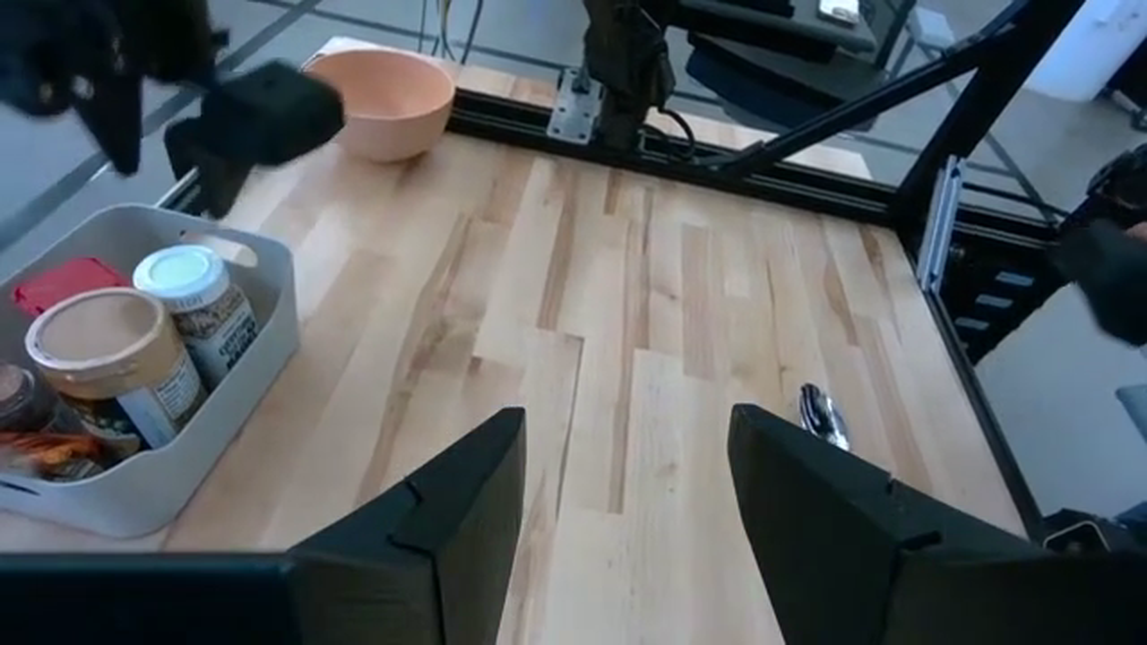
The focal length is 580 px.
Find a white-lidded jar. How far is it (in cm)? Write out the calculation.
Position in the image: (181, 275)
Opposite edges: (162, 250), (239, 355)
Size in pixels = √((239 - 162)² + (355 - 250)²) = 130 px
True size ≈ 7.6 cm
Distance from the camera = focal length · true size / size in pixels = 580 · 7.6 / 130 = 33.9 cm
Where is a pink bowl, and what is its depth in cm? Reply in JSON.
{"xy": [396, 88], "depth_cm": 64.5}
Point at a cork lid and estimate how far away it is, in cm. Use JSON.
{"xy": [90, 334], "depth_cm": 28.9}
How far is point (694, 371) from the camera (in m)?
0.496
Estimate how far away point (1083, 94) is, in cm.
365.5
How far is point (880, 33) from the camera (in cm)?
178.4
